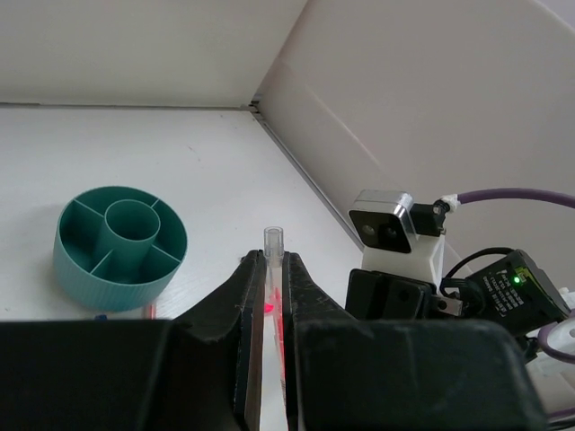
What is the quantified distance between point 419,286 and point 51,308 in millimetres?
417

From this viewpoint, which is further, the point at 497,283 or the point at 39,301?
the point at 39,301

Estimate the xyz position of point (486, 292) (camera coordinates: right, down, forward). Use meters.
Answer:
(0.149, 0.054, 0.264)

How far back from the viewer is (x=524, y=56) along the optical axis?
0.599 m

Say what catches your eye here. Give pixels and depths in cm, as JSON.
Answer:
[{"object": "organizer", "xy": [119, 245], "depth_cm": 39.8}]

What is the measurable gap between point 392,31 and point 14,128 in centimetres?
70.8

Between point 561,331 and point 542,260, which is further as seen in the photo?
point 542,260

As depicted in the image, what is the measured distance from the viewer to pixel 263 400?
0.485m

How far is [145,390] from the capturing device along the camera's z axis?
32mm

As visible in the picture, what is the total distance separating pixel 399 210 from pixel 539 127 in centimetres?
55.2

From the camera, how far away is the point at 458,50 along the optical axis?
0.658m

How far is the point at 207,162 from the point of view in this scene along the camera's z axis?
73.0 cm

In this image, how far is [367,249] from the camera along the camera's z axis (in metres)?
0.270

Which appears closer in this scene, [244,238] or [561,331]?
[561,331]

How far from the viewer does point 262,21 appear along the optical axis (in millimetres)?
764

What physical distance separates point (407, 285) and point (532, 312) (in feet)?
0.338

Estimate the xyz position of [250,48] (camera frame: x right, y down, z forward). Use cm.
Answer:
(-9.2, -39.6, 80.7)

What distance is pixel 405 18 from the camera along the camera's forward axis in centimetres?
70.0
